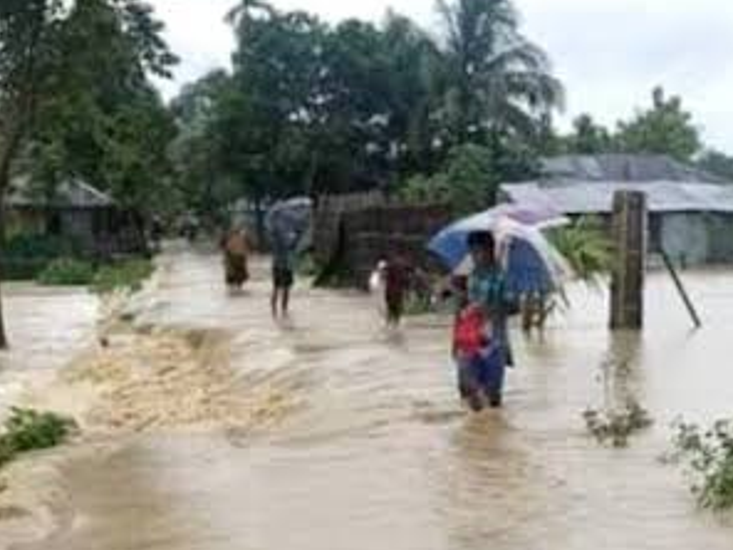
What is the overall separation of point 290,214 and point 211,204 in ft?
54.4

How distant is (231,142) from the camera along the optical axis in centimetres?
5019

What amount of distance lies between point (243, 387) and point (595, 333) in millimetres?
6193

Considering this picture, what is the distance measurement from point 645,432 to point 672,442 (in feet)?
1.77

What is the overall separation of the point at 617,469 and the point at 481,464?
0.96 m

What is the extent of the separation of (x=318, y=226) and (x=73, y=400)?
21.7 m

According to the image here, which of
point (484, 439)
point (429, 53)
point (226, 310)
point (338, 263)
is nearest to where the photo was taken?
point (484, 439)

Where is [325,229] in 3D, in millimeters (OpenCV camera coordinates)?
(-979, -1088, 36774)

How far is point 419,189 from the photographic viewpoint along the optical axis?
38646 mm

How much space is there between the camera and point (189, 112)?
6725 centimetres

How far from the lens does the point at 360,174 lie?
4904cm

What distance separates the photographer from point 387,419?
41.8ft

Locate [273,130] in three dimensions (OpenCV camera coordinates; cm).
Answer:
(-300, -465, 4971)

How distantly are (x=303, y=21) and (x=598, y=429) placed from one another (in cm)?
3955

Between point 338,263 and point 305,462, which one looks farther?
point 338,263

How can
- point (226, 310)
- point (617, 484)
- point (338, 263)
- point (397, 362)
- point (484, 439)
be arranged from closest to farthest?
1. point (617, 484)
2. point (484, 439)
3. point (397, 362)
4. point (226, 310)
5. point (338, 263)

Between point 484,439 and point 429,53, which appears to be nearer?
point 484,439

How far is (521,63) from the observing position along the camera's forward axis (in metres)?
48.8

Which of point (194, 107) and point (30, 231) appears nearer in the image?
point (30, 231)

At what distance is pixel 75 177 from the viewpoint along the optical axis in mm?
46091

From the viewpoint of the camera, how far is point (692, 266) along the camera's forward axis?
46505 mm

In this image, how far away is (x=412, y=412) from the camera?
13021mm

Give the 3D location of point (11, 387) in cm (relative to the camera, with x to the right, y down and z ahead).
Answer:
(-460, 146, 1970)
